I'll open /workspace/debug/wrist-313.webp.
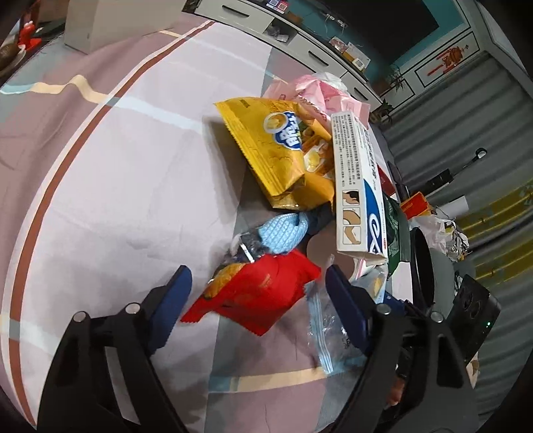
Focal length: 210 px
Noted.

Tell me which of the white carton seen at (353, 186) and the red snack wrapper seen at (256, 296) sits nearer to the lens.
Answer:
red snack wrapper
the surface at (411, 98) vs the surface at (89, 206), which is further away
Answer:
surface at (411, 98)
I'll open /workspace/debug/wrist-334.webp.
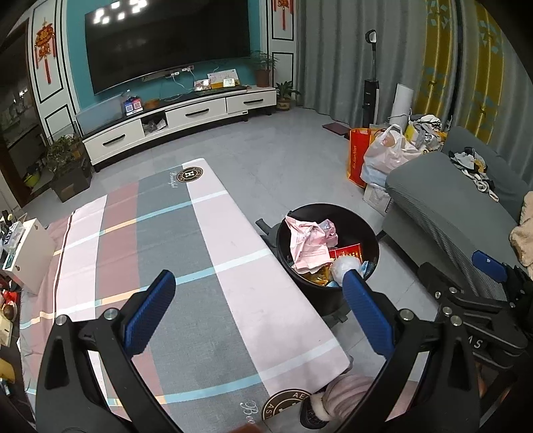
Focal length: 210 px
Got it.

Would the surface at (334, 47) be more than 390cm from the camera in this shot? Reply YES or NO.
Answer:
NO
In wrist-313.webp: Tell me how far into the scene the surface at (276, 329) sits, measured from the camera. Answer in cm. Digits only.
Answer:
14.5
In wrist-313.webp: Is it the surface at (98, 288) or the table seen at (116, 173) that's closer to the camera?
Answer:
surface at (98, 288)
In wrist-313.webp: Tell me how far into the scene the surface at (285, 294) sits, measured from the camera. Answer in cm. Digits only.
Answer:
11.9
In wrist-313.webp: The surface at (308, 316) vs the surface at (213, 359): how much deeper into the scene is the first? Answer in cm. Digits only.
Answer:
5.2
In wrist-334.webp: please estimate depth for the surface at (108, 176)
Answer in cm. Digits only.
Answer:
142.0
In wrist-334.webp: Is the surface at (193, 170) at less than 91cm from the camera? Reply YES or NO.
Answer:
YES
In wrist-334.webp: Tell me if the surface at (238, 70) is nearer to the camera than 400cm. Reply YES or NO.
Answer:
YES
